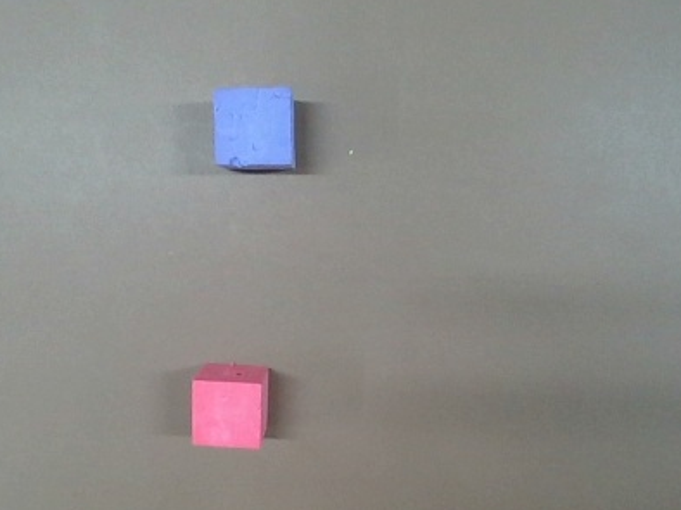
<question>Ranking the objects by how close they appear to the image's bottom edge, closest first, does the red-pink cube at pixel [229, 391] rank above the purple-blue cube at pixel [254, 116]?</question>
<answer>yes</answer>
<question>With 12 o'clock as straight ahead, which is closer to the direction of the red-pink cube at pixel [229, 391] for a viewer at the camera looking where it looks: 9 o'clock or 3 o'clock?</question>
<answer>9 o'clock</answer>
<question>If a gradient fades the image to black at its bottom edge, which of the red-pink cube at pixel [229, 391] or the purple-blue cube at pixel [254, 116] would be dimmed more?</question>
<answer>the red-pink cube</answer>
